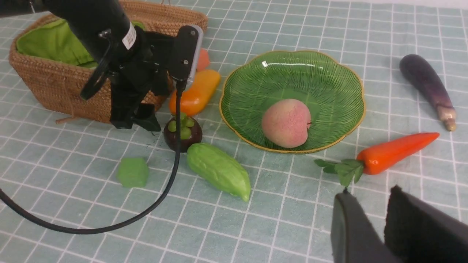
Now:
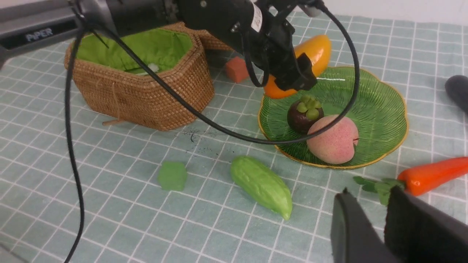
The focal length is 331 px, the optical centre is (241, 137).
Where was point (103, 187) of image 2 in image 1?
[60, 189]
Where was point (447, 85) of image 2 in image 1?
[402, 64]
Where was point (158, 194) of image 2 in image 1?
[119, 192]
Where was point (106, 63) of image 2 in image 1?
[57, 57]
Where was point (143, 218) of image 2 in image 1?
[104, 218]
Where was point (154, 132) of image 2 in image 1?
[112, 127]
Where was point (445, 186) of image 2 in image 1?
[402, 163]
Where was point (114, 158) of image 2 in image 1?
[70, 158]
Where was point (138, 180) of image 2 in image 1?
[97, 179]
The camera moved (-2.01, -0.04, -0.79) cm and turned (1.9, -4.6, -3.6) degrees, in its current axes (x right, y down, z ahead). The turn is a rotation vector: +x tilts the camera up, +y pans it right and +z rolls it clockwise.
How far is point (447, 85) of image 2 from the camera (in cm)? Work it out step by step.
Same point in image 1: (402, 64)
Lens distortion: small
Without the rotation = (402, 64) rotated by (-1.9, 4.6, 3.6) degrees = (439, 84)
Disparity in x = 439 - 447 = -8 px, too small to triangulate
Depth: about 61.7 cm
